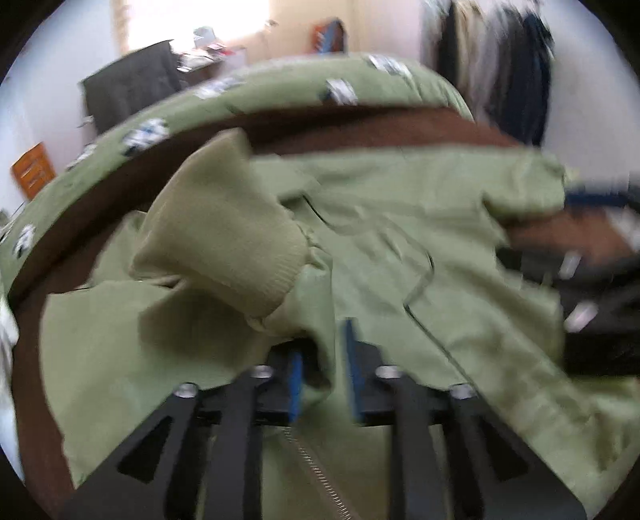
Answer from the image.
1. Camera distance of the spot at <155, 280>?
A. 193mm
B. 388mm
A
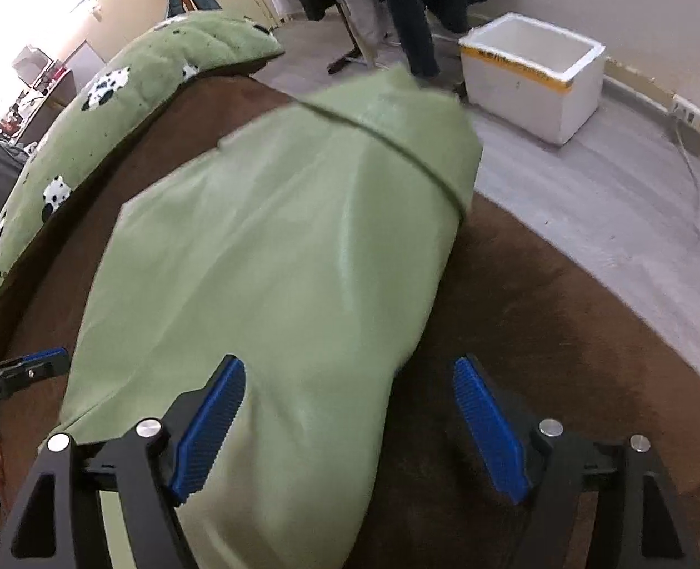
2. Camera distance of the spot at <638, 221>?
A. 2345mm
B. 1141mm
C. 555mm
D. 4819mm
C
